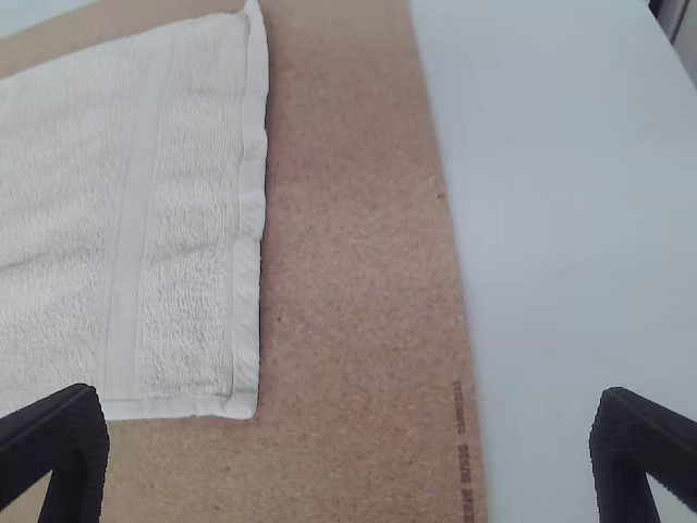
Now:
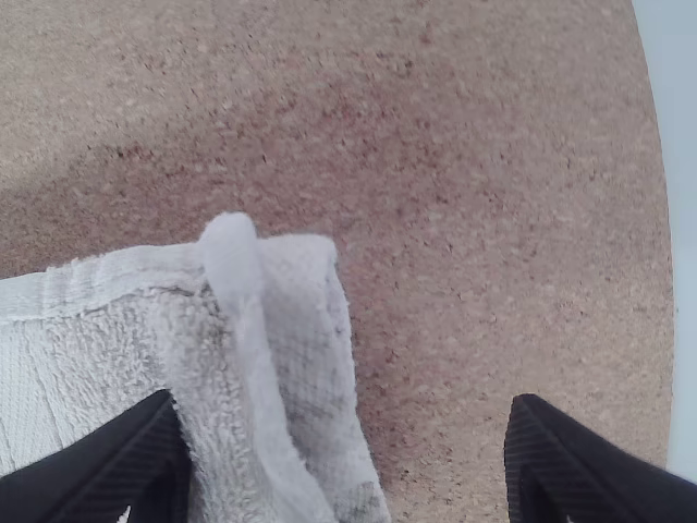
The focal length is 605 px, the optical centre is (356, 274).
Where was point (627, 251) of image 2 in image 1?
[406, 87]
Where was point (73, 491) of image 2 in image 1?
on the gripper
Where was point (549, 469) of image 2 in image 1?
on the gripper
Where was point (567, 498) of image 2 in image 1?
on the gripper
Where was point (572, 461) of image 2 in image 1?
on the gripper
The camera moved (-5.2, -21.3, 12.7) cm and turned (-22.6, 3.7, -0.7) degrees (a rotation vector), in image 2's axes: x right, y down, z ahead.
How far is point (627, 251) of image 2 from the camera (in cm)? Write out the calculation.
Same point in image 1: (406, 87)
Lens distortion: too large to triangulate
Depth ≈ 12.7 cm
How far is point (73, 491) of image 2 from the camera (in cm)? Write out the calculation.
Same point in image 1: it moves with the camera, so can't triangulate
Depth ≈ 5.5 cm
